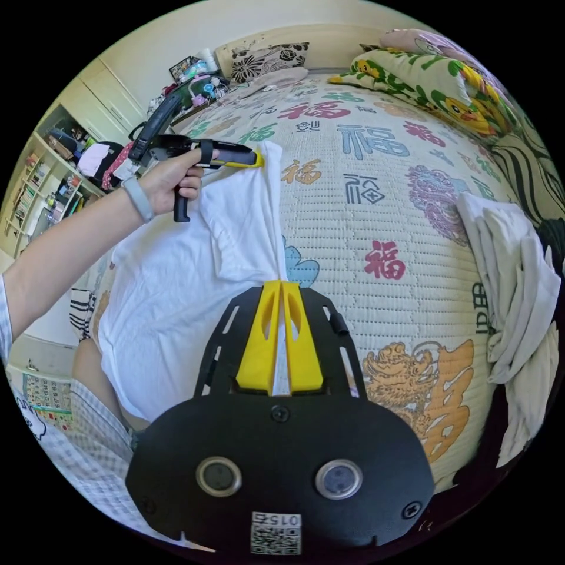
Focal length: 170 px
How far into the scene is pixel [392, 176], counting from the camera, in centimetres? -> Approx. 18.4 centimetres
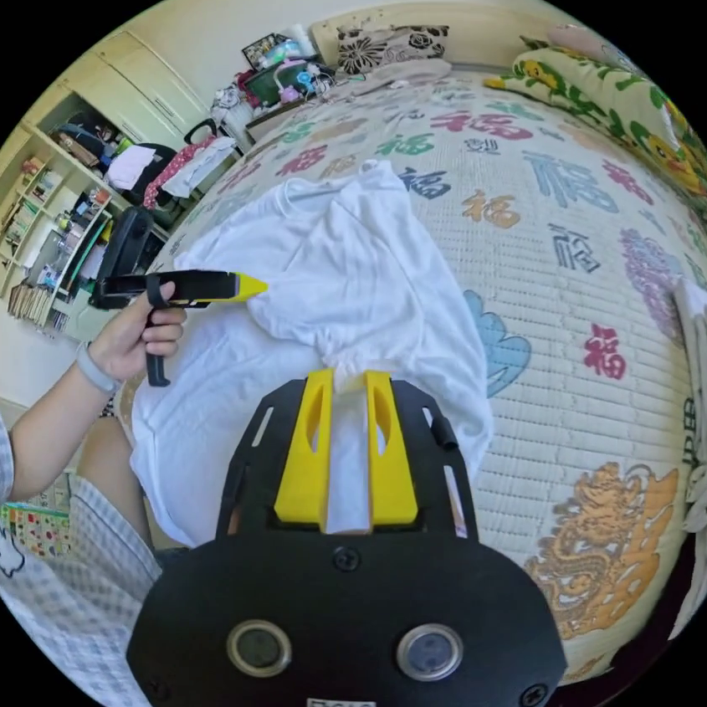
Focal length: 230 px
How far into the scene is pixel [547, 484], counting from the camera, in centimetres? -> Approx. 11.2 centimetres
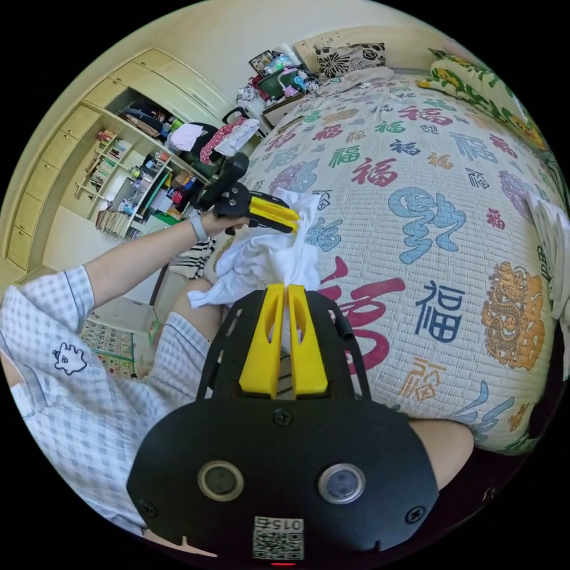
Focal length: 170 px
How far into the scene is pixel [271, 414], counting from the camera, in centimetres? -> Approx. 4.5 centimetres
